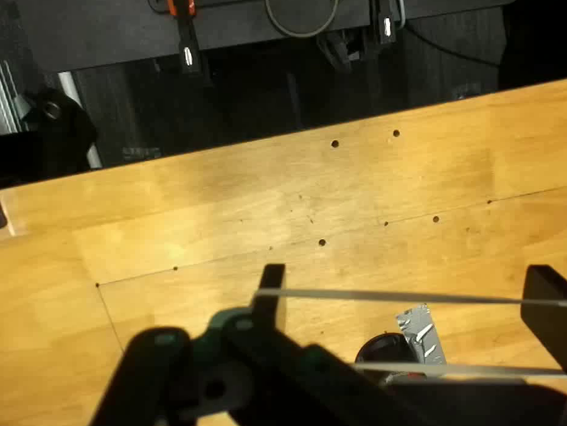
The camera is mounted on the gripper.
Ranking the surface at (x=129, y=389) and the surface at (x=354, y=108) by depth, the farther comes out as the surface at (x=354, y=108).
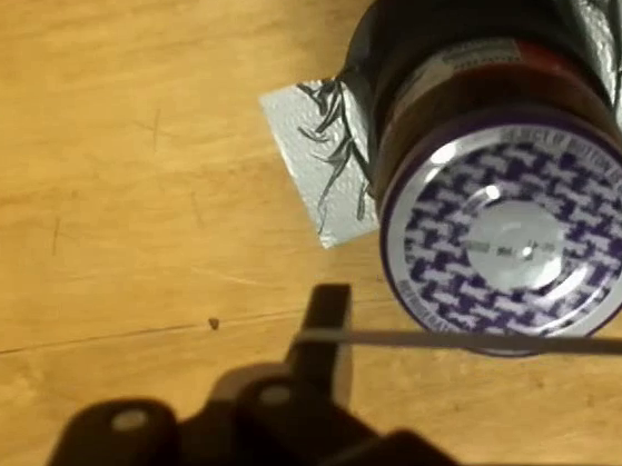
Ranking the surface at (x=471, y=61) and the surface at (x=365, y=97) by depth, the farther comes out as the surface at (x=365, y=97).
